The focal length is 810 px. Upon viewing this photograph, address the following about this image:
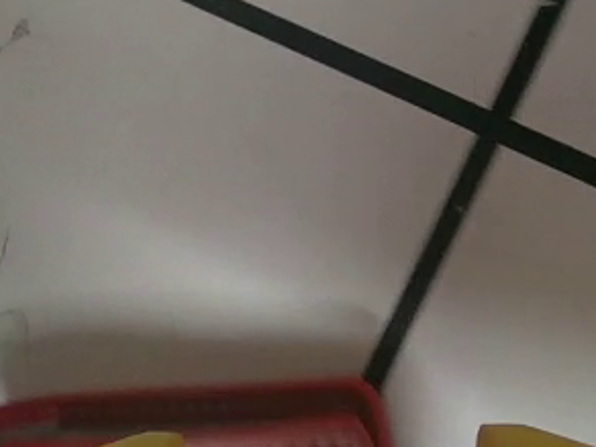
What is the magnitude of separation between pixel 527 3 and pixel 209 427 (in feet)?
0.279

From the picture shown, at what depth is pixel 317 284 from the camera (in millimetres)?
133

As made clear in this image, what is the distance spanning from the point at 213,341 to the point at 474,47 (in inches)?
2.56

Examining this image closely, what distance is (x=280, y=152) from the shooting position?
5.13 inches

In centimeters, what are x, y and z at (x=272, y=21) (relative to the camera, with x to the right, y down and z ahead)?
(-0.4, -3.2, 12.7)

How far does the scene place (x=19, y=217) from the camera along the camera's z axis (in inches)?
5.69

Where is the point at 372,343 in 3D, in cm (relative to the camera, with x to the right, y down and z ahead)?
(1.2, 1.9, 13.2)

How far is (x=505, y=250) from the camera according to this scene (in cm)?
12.4

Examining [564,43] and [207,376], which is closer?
[564,43]

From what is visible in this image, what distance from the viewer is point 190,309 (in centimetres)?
13.9

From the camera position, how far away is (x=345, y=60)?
0.125 m

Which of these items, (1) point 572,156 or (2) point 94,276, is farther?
(2) point 94,276

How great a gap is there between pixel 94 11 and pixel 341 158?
0.159 feet

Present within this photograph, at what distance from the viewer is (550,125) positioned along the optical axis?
119mm

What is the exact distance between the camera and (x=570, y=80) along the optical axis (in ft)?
0.384

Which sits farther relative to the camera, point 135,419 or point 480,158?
point 135,419

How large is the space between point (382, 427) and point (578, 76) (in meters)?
0.063

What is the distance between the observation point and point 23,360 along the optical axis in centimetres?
15.0

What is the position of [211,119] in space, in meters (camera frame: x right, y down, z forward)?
(-0.014, -0.017, 0.132)

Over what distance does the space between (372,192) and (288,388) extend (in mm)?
36
